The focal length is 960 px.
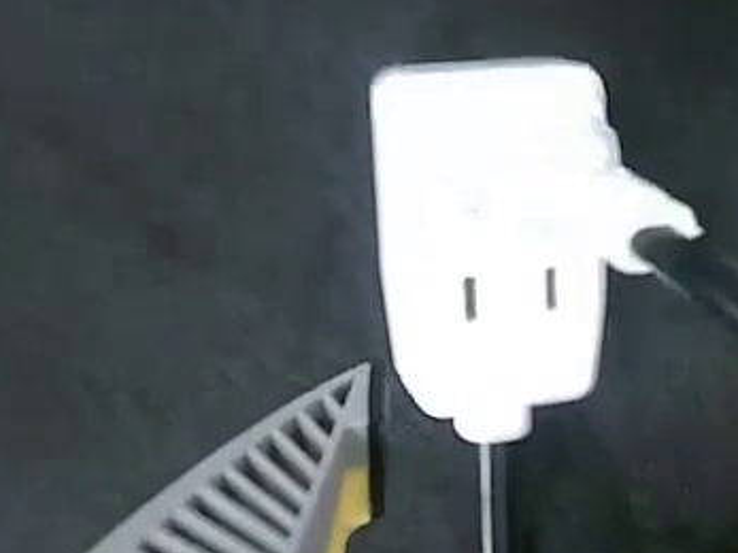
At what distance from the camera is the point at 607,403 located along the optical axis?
149 mm

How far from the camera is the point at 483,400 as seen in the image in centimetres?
12.7

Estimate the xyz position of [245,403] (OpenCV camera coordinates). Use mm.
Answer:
(-20, 20, 159)

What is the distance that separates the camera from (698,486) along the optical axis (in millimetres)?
151

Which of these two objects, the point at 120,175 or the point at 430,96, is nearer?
the point at 430,96

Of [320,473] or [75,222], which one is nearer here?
[320,473]

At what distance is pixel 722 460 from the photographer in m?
0.149

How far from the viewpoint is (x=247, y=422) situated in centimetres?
16.0

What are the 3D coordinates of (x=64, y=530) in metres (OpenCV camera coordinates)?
(-0.052, 0.043, 0.172)

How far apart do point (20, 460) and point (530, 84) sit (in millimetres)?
110

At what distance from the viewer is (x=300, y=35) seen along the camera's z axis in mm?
140

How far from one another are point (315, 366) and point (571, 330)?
48 millimetres

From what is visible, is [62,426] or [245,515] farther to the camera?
[62,426]

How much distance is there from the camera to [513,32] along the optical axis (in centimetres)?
13.5

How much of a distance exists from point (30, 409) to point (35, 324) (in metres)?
0.015

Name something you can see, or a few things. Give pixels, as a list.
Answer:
- back socket [488, 245]

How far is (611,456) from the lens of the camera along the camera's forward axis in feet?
0.498

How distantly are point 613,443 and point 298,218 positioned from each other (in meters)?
0.061
